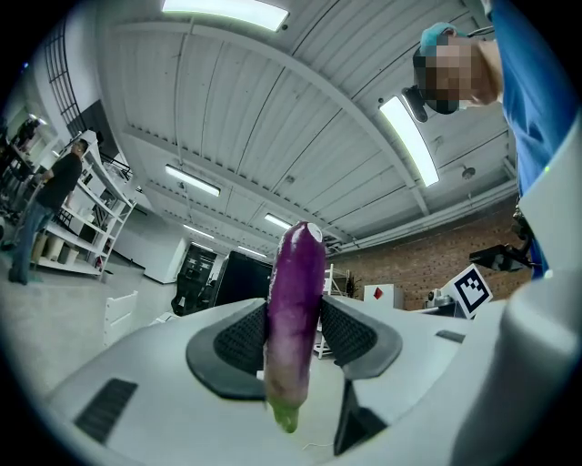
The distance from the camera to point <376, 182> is 191 cm.
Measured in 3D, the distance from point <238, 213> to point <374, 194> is 326 cm.
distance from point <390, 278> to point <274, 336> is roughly 312 cm
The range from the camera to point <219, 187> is 273 cm.
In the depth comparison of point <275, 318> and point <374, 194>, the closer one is point <275, 318>.
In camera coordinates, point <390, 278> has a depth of 233 cm.
